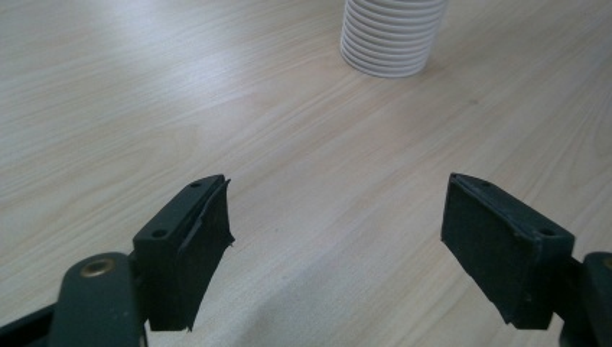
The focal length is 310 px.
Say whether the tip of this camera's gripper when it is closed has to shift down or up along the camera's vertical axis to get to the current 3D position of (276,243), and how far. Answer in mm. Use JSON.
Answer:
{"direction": "down", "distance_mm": 28}

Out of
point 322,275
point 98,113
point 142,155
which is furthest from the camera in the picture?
point 98,113

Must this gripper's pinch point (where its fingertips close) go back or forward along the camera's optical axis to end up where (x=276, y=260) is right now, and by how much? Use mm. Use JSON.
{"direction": "forward", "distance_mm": 39}

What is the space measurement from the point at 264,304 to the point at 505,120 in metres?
0.203

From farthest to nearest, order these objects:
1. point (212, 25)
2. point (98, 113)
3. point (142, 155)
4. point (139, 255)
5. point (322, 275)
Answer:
point (212, 25)
point (98, 113)
point (142, 155)
point (322, 275)
point (139, 255)

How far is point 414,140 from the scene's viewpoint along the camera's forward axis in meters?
0.204

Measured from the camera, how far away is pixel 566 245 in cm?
6.3

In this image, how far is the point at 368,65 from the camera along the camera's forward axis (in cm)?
24.0

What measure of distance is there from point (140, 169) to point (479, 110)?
23.1cm

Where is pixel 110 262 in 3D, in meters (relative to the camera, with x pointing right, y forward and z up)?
(-0.040, 0.064, -0.018)

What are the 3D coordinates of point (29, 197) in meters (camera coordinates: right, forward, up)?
(-0.150, 0.169, -0.013)

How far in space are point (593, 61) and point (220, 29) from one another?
33.0 cm

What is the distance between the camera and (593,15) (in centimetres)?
32.7

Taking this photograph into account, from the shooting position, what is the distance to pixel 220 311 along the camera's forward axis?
13.8 centimetres

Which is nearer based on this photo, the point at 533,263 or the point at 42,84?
the point at 533,263

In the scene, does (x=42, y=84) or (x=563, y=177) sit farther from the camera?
(x=42, y=84)

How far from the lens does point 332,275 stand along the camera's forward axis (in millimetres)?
149

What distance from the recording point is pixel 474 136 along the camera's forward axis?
209 millimetres

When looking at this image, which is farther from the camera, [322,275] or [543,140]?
[543,140]

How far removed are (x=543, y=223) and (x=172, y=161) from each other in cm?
17.8

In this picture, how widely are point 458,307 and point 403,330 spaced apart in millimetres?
29

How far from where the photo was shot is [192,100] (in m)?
0.220

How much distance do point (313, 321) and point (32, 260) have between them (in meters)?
0.137

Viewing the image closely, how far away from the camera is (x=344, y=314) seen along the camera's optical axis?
13.9 cm

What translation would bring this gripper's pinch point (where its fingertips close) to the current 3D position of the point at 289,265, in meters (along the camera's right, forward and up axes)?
(-0.018, 0.038, -0.037)

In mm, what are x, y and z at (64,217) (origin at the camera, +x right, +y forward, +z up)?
(-126, 162, -23)

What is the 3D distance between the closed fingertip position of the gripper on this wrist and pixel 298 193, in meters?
0.064
